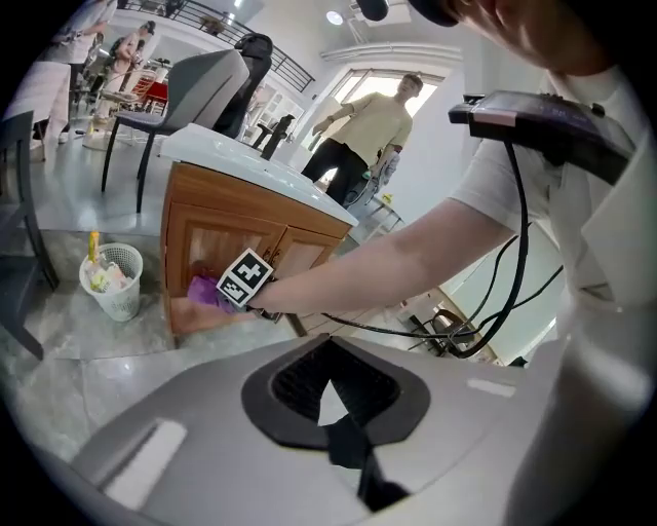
In this picture, how far from the camera is the cloth @ (x=203, y=291)? Round it. Answer: about 0.3 meters
In this picture, how far from the camera is the cabinet @ (x=210, y=220)? Round it. Answer: about 0.3 meters
In this picture, how far from the camera is pixel (x=411, y=315)? Round it. Answer: about 2.4 meters
